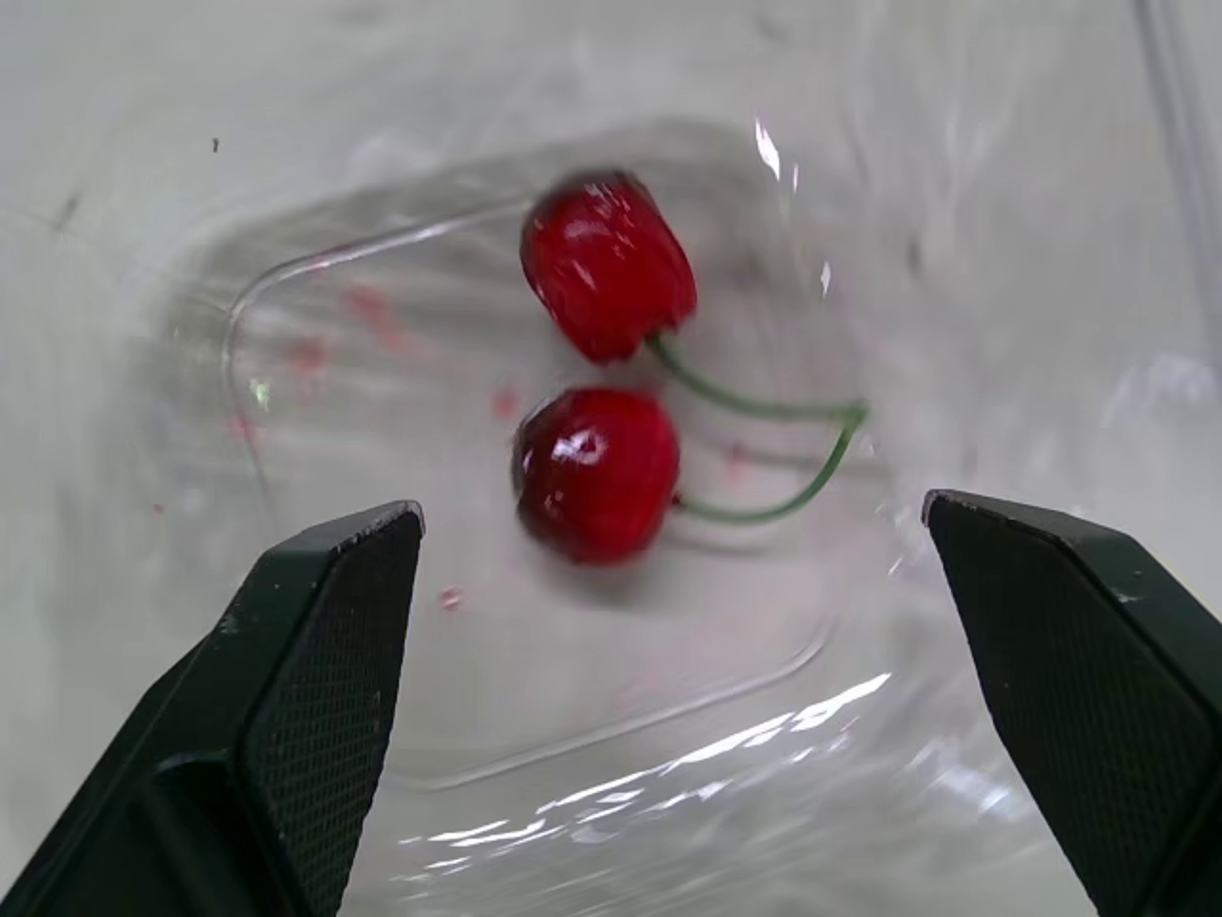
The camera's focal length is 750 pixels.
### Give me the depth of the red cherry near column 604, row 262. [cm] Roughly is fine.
12

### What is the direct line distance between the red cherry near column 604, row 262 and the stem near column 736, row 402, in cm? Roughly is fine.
4

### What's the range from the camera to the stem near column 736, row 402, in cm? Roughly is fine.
14

